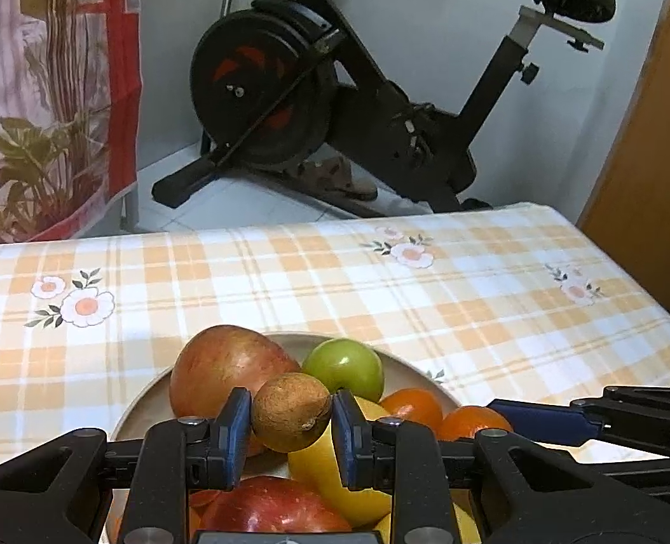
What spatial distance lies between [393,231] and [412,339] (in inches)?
5.57

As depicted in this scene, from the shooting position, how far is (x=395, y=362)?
10.72 inches

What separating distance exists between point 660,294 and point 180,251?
81.7 cm

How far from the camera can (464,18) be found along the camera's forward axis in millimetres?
1158

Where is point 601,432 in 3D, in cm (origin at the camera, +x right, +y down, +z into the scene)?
(12.7, 7.3, 18.9)

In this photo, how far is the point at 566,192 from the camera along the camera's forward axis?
129.9 cm

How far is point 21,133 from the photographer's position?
580 millimetres

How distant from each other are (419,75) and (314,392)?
1.327m

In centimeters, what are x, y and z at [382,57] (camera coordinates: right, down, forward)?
(15.2, -64.0, 131.5)

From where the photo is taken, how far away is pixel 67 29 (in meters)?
0.586

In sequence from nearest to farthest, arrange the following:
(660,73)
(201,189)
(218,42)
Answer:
1. (660,73)
2. (218,42)
3. (201,189)

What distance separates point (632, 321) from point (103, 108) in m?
0.862

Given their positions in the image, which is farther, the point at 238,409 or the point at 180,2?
the point at 180,2

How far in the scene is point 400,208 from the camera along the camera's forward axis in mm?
1373

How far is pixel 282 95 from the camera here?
1190 millimetres

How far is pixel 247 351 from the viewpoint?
212 millimetres

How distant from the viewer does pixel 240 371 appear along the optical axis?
0.676 feet

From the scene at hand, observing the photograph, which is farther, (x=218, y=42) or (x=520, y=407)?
(x=218, y=42)

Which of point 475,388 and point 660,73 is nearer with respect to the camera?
point 475,388

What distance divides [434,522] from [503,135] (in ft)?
4.553

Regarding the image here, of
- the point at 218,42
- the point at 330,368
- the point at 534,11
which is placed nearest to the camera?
the point at 330,368

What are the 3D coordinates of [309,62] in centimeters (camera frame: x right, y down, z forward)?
(-5.5, -52.1, 110.1)

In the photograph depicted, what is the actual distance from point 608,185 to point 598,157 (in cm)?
60.6
